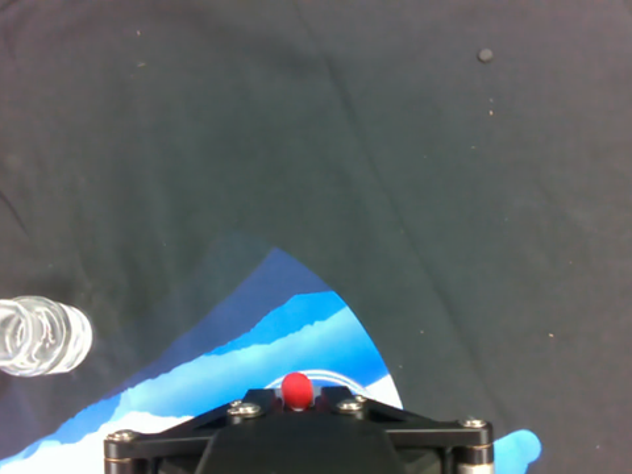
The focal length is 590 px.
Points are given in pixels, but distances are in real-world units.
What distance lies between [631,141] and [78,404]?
41.1 cm

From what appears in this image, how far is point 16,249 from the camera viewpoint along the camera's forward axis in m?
0.408

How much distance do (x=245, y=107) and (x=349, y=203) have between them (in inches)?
4.04

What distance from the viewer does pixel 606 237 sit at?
40.0 cm

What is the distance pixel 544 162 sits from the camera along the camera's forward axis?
1.352 feet

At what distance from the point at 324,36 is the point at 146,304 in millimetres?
229

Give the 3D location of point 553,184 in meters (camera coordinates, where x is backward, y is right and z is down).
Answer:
(-0.408, 0.161, -0.035)

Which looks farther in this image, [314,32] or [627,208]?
[314,32]

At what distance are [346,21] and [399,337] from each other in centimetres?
23.0

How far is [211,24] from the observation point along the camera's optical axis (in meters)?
0.440

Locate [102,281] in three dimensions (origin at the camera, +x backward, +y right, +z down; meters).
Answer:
(-0.401, -0.145, 0.030)

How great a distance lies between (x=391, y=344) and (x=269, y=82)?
204 mm

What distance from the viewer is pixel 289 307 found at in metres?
0.396

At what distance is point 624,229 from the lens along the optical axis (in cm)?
40.1

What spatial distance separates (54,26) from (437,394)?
0.379m

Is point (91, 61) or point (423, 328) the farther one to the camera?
point (91, 61)

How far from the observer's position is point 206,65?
1.422 feet

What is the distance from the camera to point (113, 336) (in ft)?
1.293

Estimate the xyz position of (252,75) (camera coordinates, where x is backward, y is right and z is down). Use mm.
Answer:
(-431, -46, -117)

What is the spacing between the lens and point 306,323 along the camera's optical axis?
15.49 inches
